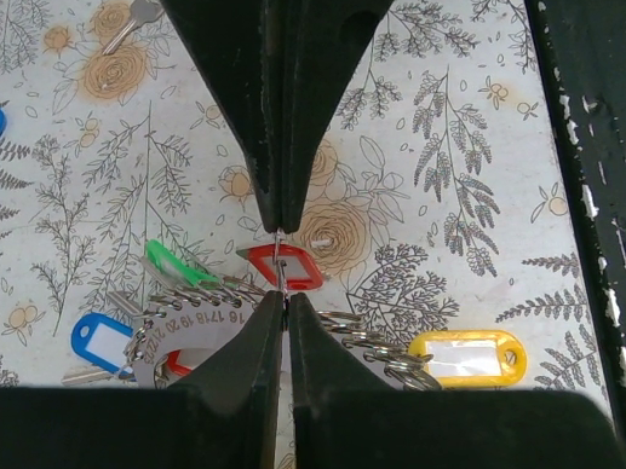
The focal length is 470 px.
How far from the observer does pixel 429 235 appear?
0.701ft

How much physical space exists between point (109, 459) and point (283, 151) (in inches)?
3.92

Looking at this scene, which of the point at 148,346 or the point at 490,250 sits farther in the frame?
the point at 490,250

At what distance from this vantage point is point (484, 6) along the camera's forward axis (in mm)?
250

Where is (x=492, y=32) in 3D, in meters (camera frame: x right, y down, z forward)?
(0.091, -0.104, 0.244)

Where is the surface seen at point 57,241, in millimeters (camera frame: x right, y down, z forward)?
(-137, 4, 246)

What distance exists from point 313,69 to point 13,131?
0.838 ft

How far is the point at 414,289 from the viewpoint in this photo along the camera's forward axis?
8.13 inches

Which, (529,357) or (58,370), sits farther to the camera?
(58,370)

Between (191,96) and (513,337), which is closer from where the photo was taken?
(513,337)

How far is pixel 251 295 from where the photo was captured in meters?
0.158

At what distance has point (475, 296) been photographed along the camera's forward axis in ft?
0.661

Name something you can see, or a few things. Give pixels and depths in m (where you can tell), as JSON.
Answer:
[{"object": "red-tagged key", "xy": [291, 266], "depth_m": 0.170}, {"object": "keyring", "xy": [189, 318]}]

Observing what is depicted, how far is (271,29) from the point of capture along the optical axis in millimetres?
90

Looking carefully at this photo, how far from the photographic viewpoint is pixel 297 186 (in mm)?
135

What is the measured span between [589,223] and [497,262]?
4.2 cm

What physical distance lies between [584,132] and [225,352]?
0.652 feet

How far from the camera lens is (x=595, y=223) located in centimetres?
20.2
